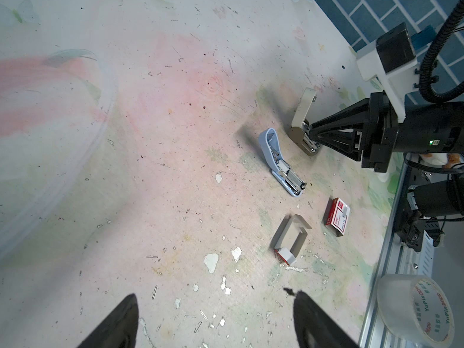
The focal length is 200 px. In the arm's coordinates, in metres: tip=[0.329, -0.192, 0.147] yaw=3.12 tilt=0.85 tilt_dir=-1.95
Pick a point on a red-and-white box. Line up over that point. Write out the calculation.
Red-and-white box: pixel (340, 211)
Where the gripper would land: (165, 276)
Error right in the picture ≈ 0.274 m
Error up in the picture ≈ 0.082 m
Picture right, in the arm's axes = (cos(yaw), sin(yaw)) = (cos(3.12), sin(3.12)) = (-1.000, 0.022)
Picture up, in the arm's axes = (-sin(yaw), cos(yaw)) = (-0.022, -1.000)
Move = error right × picture right + error up × picture up = 0.274 × (-1.000, 0.022) + 0.082 × (-0.022, -1.000) = (-0.276, -0.076) m
Target = tip + move = (0.329, -0.192) + (-0.276, -0.076) = (0.053, -0.268) m
Distance to move = √((-0.276)² + (-0.076)²) = 0.286 m
Lined up before moving (within 0.02 m)? 0.286 ≥ 0.02, so no
